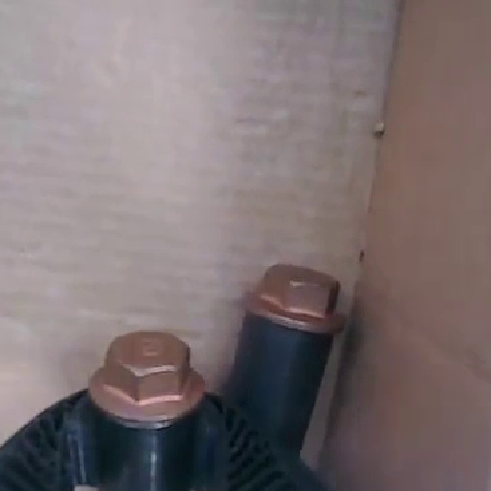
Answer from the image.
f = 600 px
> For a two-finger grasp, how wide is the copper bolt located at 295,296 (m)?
0.016 meters.
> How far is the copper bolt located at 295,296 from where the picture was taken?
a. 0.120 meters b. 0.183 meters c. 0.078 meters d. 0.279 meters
a
